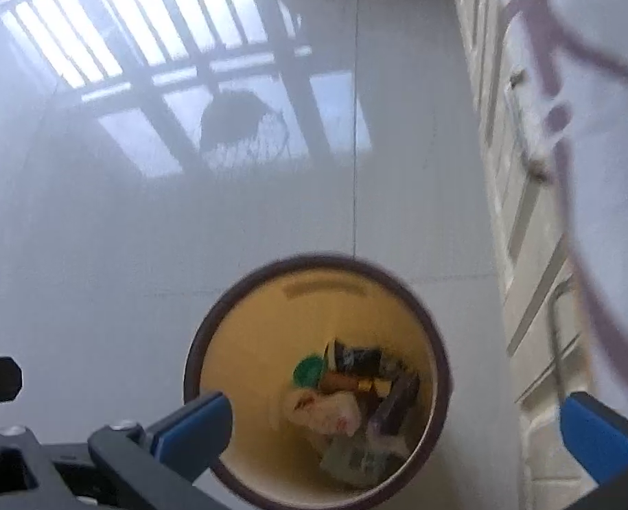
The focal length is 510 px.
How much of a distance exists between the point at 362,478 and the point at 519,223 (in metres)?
0.347

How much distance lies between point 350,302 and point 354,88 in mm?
519

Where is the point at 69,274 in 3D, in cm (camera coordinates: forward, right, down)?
(89.5, -46.9, 3.3)

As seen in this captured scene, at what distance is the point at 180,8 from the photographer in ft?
3.918

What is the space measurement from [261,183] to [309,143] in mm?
111

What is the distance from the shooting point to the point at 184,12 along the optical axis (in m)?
1.178

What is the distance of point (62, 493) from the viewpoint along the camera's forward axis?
68 mm

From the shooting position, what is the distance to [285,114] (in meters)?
0.932

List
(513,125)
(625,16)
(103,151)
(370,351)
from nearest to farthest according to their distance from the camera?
(625,16), (513,125), (370,351), (103,151)

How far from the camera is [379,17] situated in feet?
3.287

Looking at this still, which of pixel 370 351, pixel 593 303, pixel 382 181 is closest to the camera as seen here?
pixel 593 303

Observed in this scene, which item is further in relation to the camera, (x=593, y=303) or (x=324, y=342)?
(x=324, y=342)

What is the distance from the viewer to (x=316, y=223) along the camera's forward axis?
0.812 m

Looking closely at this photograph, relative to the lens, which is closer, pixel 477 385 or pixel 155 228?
pixel 477 385

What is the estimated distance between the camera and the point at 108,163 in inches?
39.13

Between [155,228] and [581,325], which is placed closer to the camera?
[581,325]

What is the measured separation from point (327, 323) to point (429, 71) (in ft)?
1.809

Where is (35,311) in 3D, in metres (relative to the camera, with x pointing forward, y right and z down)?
(0.883, -0.546, 0.101)

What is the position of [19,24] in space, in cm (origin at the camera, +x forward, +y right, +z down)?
(145.4, -107.3, -79.9)

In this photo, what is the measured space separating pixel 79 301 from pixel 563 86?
34.50 inches

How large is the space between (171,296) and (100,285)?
0.523 ft

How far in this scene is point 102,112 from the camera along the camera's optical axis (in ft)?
3.530

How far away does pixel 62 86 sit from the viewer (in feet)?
3.863
